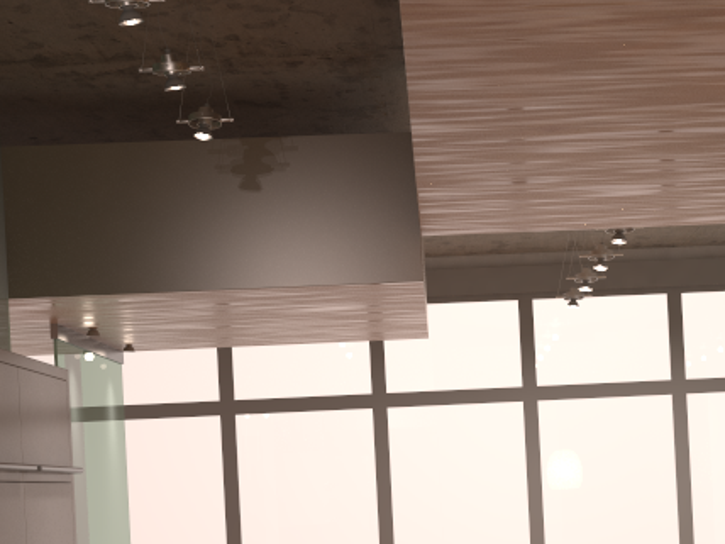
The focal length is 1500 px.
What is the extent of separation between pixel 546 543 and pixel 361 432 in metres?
1.45

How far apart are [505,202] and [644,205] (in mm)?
529

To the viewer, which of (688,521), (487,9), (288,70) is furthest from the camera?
(688,521)

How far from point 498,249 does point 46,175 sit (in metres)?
4.63

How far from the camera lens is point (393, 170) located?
5.85 m

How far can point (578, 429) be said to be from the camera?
10.0 meters

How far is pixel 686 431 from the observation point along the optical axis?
9.98m

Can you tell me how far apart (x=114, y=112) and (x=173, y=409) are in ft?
13.8

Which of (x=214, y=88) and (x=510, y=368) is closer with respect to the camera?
(x=214, y=88)

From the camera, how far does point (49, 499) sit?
4.70 meters

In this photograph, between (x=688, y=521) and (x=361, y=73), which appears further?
(x=688, y=521)

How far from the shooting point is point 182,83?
13.8 ft

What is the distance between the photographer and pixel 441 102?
3863mm

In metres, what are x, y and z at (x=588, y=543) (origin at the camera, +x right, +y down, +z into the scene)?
(1.52, 1.82, 9.91)

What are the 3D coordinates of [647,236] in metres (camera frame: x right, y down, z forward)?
(1.85, -0.24, 9.70)

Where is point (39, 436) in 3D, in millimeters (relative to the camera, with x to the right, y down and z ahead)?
(-976, 504, 4649)

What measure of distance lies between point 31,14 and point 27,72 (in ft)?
2.17

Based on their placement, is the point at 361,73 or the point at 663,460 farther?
the point at 663,460

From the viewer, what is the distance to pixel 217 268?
583 cm

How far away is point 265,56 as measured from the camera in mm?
5576

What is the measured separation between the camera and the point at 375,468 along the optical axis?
33.0 ft

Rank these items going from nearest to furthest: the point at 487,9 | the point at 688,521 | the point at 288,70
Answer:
the point at 487,9 < the point at 288,70 < the point at 688,521

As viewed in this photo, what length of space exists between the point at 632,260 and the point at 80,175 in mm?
5165
